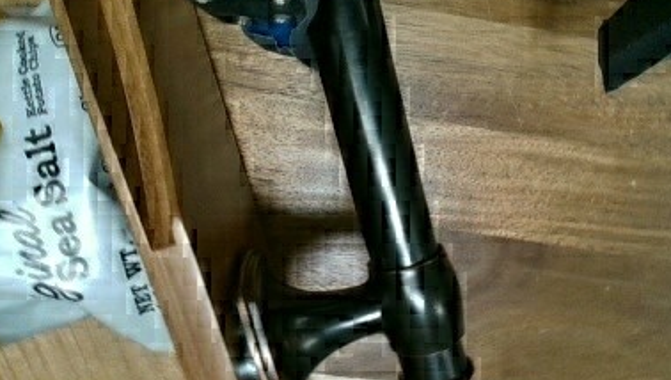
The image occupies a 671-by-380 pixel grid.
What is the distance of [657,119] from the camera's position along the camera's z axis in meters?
0.223

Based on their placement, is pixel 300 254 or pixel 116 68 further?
pixel 300 254

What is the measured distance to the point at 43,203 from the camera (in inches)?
6.53

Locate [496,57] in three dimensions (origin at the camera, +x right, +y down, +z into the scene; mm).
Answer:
(64, -53, 216)

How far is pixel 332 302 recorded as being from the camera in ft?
0.537

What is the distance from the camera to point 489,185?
22.7cm

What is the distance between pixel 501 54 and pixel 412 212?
0.098 m

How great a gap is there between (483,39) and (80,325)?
0.663 ft

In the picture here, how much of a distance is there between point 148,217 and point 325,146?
0.101m

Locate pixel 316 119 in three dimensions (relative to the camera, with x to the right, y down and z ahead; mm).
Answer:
(-7, -28, 219)

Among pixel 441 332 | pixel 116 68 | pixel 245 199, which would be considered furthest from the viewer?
pixel 245 199

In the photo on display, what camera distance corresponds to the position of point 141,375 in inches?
9.43

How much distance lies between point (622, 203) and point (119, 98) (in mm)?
202

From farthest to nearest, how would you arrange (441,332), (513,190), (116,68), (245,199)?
(513,190) → (245,199) → (441,332) → (116,68)

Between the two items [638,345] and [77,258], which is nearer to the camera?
[77,258]

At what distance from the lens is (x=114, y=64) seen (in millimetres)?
128

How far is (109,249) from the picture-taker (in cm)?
17.1

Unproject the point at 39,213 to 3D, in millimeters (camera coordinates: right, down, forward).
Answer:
(-88, 7, 166)

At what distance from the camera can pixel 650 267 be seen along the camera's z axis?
23.7cm

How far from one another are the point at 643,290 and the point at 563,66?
0.106 metres

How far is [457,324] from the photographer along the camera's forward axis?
0.529 ft

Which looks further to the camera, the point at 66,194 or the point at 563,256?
the point at 563,256
